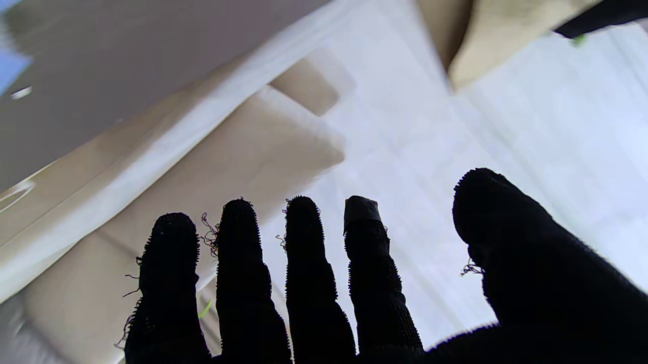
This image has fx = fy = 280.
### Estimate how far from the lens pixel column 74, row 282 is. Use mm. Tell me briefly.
The depth of pixel column 74, row 282 is 484 millimeters.

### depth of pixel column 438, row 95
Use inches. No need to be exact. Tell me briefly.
Along the camera's viewing axis, pixel column 438, row 95 is 24 inches out.

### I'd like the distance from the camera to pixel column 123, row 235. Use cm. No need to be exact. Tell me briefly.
Looking through the camera, pixel column 123, row 235 is about 51 centimeters away.

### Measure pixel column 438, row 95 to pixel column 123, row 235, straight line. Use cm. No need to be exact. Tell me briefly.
The distance from pixel column 438, row 95 to pixel column 123, row 235 is 69 centimeters.

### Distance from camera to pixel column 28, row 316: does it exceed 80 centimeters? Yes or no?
No

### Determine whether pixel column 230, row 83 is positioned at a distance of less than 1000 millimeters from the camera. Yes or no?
Yes

